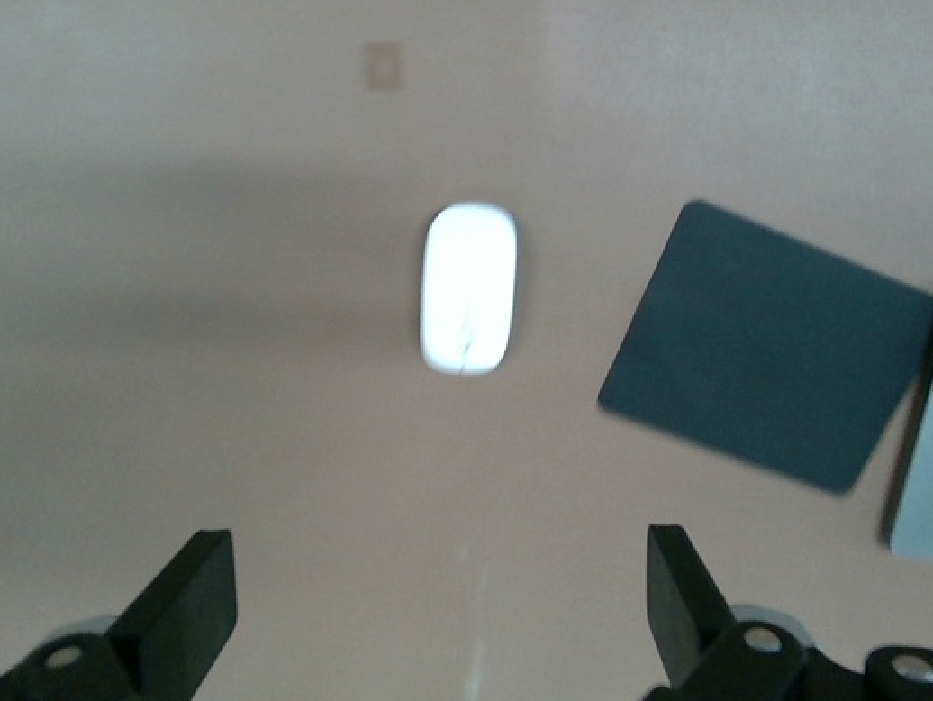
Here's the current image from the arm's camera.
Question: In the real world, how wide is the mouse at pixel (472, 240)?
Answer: about 6.2 centimeters

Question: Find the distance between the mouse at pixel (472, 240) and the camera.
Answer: about 45.7 centimeters

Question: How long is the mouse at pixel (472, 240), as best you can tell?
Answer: about 12.0 centimeters

